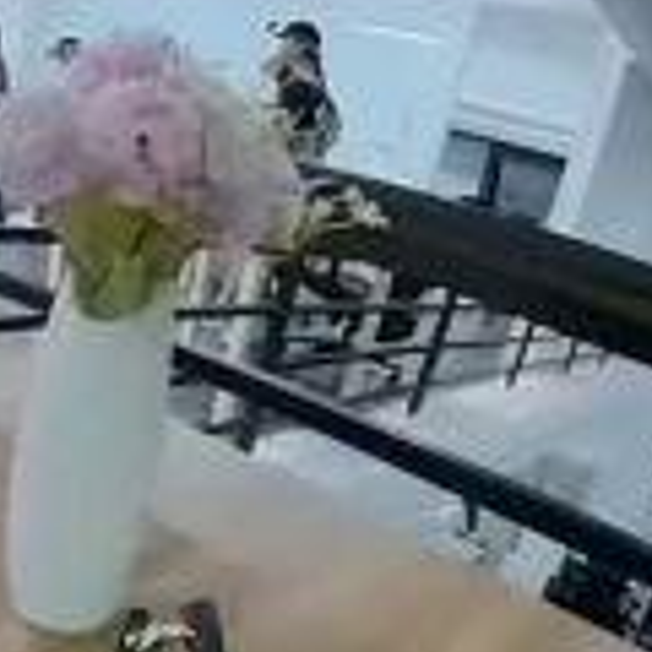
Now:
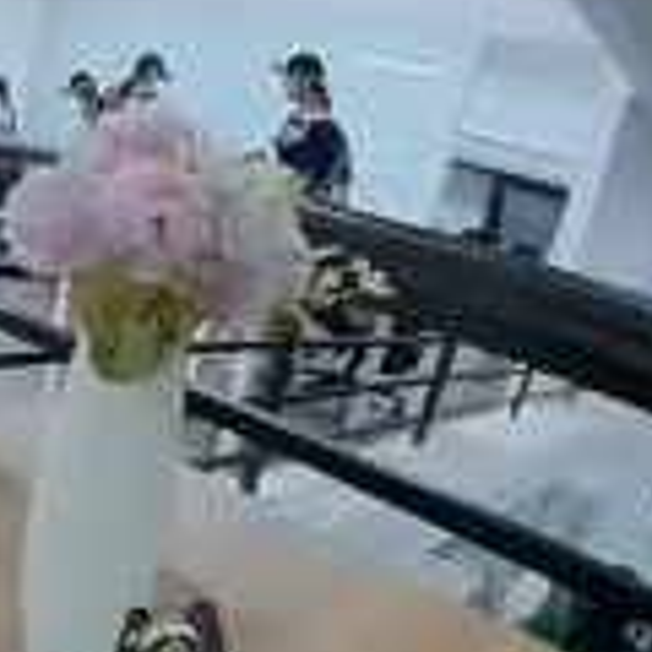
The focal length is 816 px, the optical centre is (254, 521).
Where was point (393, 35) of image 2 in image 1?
[390, 2]
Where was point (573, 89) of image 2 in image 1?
[571, 58]
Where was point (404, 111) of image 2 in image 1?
[400, 80]
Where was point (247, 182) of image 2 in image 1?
[235, 104]
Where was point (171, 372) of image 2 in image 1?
[157, 311]
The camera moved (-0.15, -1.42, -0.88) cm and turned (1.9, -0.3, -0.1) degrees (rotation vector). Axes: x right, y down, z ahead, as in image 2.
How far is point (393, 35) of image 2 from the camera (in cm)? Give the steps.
Match in image 1: (390, 2)
Lens distortion: too large to triangulate
Depth ≈ 451.8 cm
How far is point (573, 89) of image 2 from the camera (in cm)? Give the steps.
Match in image 1: (571, 58)
Lens distortion: too large to triangulate
Depth ≈ 429.1 cm
